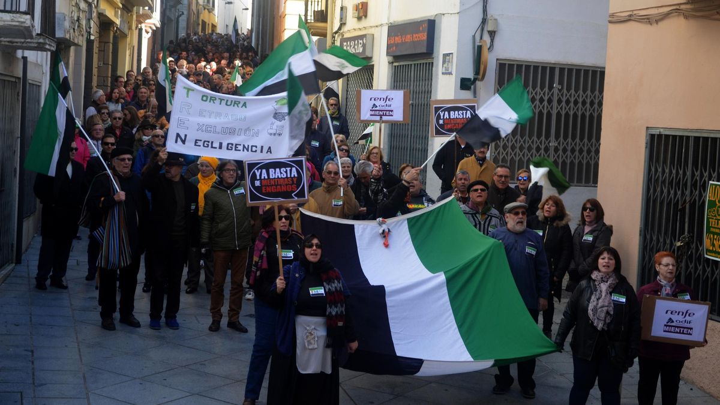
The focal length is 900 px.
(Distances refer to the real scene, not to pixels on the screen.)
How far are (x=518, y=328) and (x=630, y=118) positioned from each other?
3744 mm

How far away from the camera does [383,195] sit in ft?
38.6

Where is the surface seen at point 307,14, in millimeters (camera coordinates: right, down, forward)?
(-1553, -5557, 26625)

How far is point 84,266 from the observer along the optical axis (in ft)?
42.7

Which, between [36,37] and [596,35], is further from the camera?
[596,35]

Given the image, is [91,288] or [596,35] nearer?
[91,288]

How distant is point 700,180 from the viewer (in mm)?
9250

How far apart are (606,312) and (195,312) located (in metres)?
5.35

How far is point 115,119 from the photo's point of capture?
15.3 m

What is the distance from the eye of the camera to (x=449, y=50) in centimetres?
1636

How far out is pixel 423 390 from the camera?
8.26 metres

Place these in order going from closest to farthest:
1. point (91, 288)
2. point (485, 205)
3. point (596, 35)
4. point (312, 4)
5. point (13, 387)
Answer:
point (13, 387), point (485, 205), point (91, 288), point (596, 35), point (312, 4)

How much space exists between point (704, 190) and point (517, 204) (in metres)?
2.15

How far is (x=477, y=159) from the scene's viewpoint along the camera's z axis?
12.5m

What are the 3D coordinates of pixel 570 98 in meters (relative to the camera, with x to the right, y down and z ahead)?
(3.82, -1.88, 16.33)

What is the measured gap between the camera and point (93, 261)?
1197cm

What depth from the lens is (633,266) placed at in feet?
33.6

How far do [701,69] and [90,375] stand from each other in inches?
264

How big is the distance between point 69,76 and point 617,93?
43.8ft

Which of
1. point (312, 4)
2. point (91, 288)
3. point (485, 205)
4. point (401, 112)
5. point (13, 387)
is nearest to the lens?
point (13, 387)

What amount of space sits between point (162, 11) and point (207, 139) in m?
45.4

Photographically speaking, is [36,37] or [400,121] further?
[400,121]

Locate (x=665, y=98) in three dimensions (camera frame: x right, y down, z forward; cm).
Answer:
(332, -113, 977)
